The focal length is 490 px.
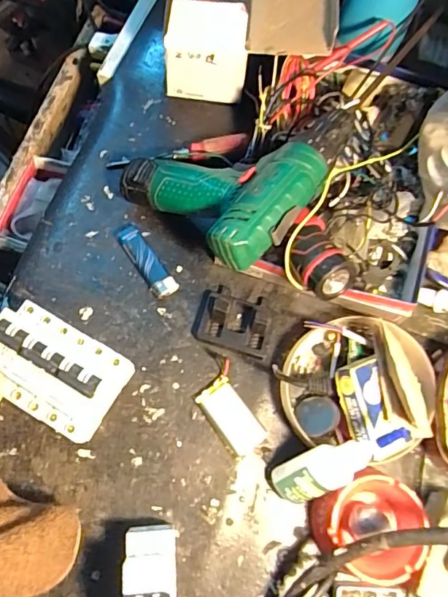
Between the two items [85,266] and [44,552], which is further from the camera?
[85,266]

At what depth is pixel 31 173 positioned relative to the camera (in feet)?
2.001

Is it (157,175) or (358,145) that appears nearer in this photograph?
(157,175)

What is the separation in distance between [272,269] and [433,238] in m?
0.170

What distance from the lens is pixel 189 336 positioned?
475 mm

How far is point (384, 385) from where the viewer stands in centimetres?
42.3

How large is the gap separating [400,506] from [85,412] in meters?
0.274

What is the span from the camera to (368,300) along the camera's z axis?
0.461m

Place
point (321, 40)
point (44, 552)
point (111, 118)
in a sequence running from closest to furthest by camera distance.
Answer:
point (44, 552), point (321, 40), point (111, 118)

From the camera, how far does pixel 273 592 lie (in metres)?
0.420

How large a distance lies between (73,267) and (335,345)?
0.270 metres

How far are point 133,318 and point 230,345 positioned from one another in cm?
9.8

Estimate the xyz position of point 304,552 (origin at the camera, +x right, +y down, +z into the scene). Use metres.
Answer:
(0.069, 0.219, 0.430)

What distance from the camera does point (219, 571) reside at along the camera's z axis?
421mm

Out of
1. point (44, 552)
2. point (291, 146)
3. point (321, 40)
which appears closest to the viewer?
point (44, 552)

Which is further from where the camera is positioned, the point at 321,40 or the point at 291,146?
the point at 321,40

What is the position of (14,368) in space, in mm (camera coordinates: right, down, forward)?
(-167, 56, 392)

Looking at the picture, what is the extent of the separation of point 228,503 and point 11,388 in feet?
0.688

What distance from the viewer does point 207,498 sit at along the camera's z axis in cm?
43.6

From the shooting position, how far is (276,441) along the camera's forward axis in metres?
0.453

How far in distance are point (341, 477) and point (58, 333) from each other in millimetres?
264

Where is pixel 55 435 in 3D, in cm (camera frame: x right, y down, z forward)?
(-15.1, 12.2, 44.3)

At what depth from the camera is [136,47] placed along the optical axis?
22.81 inches
